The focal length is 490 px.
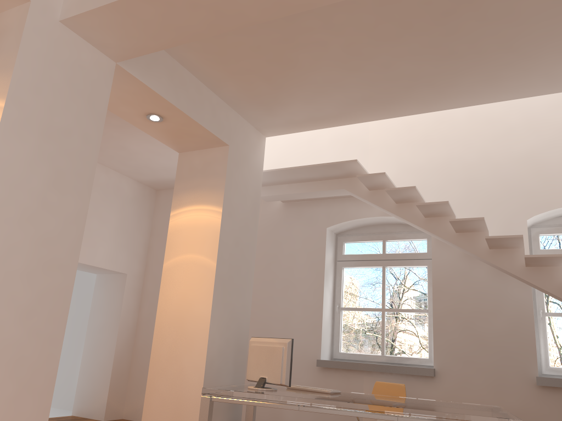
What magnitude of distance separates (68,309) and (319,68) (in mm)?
2702

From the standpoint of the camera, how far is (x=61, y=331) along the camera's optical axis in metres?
2.99

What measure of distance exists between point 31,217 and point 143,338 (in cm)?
461

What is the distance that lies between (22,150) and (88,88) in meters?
0.70

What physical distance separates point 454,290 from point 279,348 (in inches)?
91.9

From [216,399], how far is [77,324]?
4.90 metres

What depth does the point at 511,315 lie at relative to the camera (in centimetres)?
501

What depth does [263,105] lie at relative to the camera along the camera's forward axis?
15.8 feet

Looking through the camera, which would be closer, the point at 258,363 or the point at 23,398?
the point at 23,398

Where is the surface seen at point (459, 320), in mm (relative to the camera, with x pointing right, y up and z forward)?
(1914, -1185, 5215)

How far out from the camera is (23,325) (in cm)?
277

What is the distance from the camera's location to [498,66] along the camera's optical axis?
3.92 meters

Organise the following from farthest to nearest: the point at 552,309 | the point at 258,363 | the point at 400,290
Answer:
the point at 400,290 > the point at 552,309 > the point at 258,363

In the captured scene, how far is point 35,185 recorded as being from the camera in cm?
290

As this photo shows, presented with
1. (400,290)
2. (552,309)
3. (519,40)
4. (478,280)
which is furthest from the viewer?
(400,290)

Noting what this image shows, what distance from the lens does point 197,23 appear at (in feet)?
10.0

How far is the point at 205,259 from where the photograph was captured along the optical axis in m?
4.58

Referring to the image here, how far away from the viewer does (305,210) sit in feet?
21.2

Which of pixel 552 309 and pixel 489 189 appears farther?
pixel 552 309

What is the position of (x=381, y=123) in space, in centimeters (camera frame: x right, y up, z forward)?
(130, 113, 631)

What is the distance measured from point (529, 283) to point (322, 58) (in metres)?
2.76

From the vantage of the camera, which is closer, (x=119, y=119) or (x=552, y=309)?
(x=119, y=119)

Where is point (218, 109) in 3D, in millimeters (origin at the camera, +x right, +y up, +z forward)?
(-608, 980, 4709)
